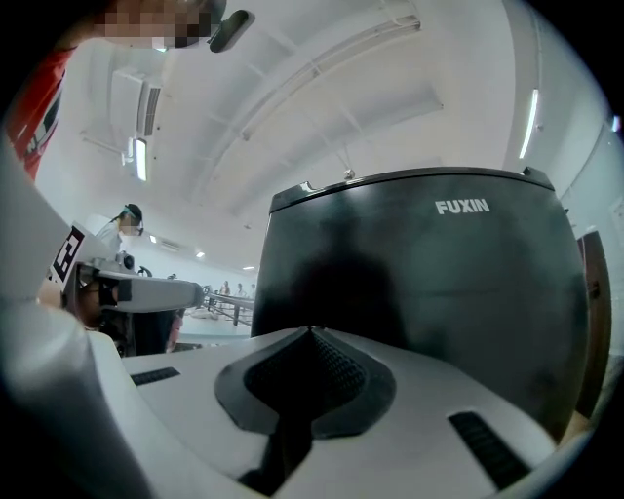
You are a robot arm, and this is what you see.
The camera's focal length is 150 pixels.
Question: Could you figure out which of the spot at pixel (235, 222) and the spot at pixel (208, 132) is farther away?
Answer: the spot at pixel (235, 222)

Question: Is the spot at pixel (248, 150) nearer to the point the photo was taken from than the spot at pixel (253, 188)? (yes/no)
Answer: yes

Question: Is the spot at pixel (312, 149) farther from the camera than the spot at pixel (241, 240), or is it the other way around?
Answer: the spot at pixel (241, 240)

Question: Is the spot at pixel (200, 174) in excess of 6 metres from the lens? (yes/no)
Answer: no

